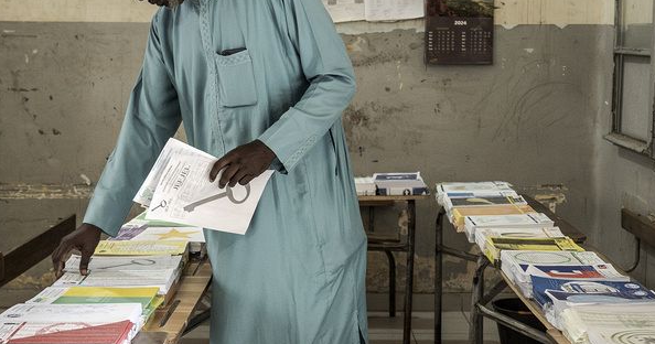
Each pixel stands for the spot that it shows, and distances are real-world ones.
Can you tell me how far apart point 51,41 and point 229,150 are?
3.23 metres

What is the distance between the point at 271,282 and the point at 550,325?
0.73 metres

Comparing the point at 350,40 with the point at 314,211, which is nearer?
the point at 314,211

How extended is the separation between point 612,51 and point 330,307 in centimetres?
307

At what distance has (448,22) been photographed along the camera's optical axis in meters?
5.44

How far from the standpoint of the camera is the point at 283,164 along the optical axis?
2.42 meters

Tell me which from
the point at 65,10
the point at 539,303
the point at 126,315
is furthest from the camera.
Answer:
the point at 65,10

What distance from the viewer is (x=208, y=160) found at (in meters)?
2.43

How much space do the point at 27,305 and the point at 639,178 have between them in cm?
322

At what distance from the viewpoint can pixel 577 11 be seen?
549 centimetres

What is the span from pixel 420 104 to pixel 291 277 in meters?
3.07

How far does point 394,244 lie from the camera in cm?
502

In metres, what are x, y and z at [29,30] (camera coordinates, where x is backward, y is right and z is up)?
(-5.45, -1.62, 0.77)

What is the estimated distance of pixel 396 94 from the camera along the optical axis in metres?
5.55

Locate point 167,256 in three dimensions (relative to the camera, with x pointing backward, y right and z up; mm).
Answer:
(-3025, -484, -255)

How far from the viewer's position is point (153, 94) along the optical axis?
278cm

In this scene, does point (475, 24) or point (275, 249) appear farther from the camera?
point (475, 24)

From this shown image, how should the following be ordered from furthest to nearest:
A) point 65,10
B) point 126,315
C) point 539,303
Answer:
point 65,10, point 539,303, point 126,315

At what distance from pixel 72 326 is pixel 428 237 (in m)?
3.69

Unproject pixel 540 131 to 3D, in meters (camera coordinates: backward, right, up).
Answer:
(-5.58, 1.19, 0.23)

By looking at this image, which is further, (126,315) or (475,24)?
(475,24)

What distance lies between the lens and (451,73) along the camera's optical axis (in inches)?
218

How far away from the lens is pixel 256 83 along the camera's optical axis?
2588mm
